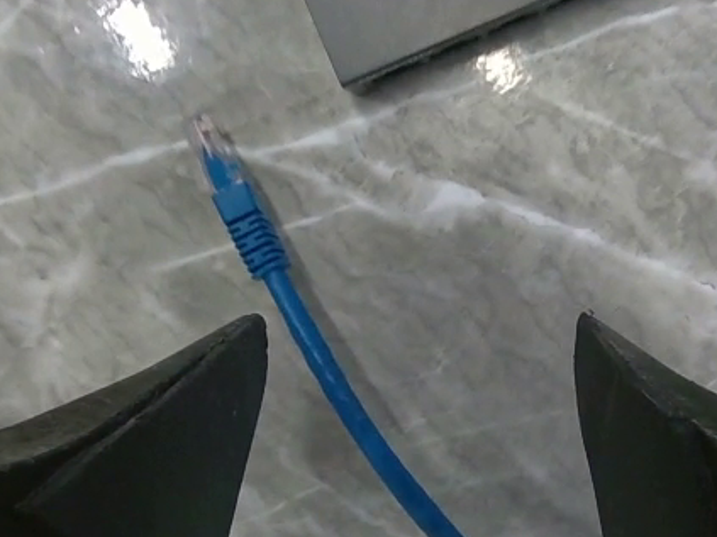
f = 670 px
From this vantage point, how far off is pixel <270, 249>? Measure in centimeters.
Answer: About 16.1 cm
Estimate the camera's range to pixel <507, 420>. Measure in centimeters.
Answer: About 18.0 cm
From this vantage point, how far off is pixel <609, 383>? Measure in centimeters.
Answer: About 11.1 cm
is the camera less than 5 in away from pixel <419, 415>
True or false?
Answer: False
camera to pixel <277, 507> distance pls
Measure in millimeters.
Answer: About 196 mm
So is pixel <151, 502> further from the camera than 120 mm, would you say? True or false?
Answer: False
